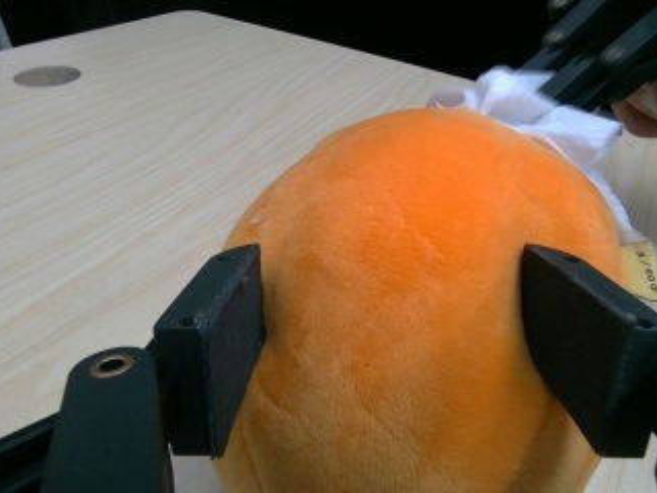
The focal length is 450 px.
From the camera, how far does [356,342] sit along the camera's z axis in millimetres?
86

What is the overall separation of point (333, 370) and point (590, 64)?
0.493 feet

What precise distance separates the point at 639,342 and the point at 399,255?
0.04m

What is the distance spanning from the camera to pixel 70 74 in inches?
15.36

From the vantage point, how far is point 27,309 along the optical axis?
0.20 meters

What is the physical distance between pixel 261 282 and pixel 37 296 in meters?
0.15

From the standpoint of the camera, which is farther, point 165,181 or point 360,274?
point 165,181

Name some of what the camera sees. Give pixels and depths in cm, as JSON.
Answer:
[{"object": "plush", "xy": [419, 237], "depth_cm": 9.0}]

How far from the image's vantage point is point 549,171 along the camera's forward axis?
0.10 m

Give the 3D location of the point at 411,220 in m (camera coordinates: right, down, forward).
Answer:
(0.017, -0.005, 0.091)

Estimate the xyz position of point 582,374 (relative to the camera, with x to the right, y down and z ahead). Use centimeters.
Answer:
(4.3, 2.2, 7.4)

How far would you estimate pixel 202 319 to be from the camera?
0.07m

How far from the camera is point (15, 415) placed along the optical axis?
0.16m

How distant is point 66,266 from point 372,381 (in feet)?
0.62

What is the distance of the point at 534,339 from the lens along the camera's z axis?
0.283ft

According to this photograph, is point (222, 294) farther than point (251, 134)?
No

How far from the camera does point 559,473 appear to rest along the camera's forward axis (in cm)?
8.4

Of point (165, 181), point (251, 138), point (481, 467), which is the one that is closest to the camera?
point (481, 467)
